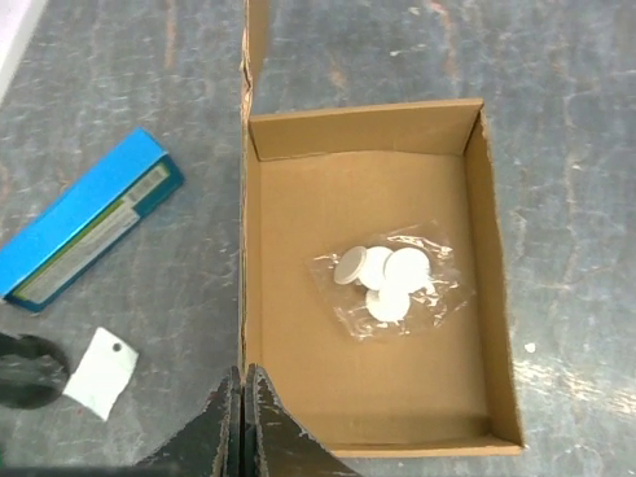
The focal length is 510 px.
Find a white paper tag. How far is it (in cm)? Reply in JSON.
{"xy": [102, 375], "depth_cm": 44.3}
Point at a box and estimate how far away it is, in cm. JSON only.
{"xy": [136, 175], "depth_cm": 42.5}
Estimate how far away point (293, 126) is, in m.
0.41
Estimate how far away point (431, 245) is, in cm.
41.1
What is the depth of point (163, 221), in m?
0.47
